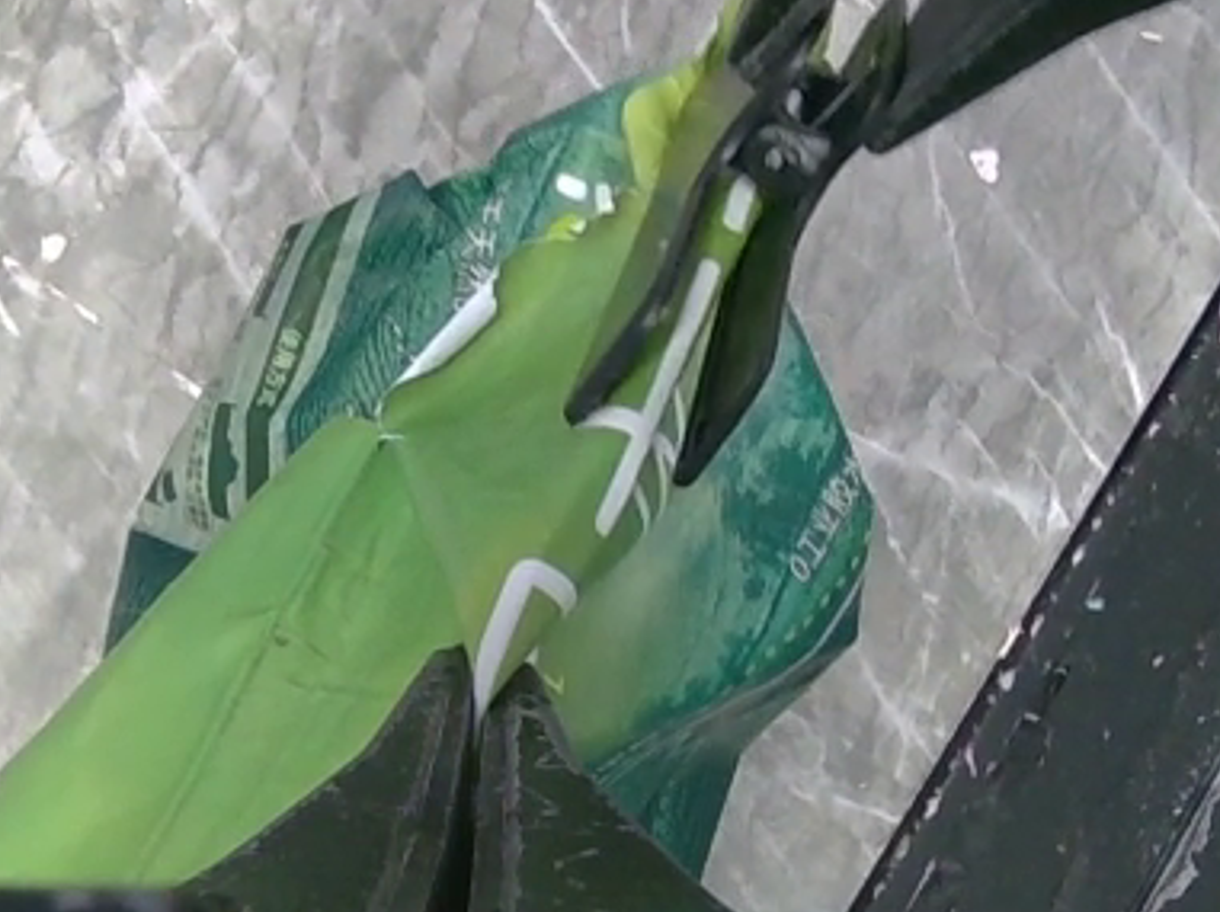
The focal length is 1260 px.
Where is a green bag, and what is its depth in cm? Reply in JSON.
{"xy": [376, 497], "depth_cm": 16.2}
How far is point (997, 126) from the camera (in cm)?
34.0
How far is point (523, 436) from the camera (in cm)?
16.0
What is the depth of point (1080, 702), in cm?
32.3
